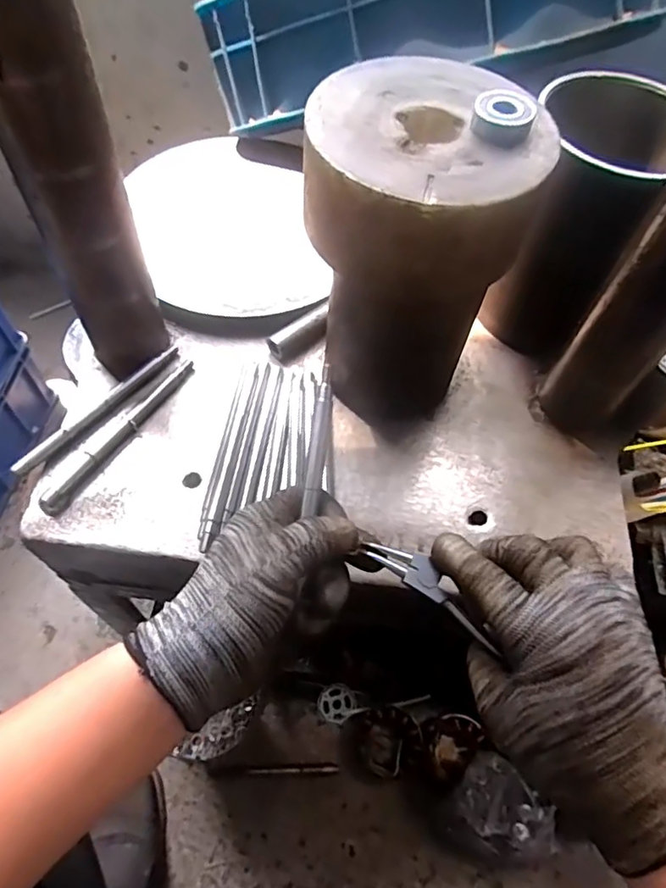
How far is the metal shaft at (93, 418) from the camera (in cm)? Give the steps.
Endpoints: (12, 475), (178, 351)
Actual size: about 16.9 cm
Apparent size = sqrt((178 - 12)^2 + (475 - 351)^2) = 207 px
Focal length: about 570 px
Depth = focal length * actual size / apparent size = 570 * 16.9 / 207 = 46.5 cm
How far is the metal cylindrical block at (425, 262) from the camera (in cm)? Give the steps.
Endpoints: (425, 56), (425, 418)
Actual size: about 26.2 cm
Apparent size = 418 - 56 = 362 px
Depth = focal length * actual size / apparent size = 570 * 26.2 / 362 = 41.3 cm
